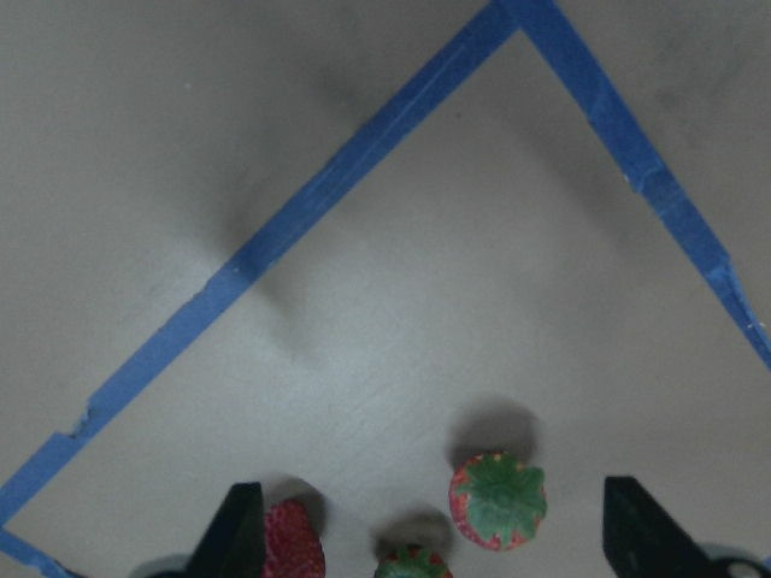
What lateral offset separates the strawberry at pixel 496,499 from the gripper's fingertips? right by 2.1 centimeters
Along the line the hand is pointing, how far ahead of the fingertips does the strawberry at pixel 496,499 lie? 1.0 centimeters
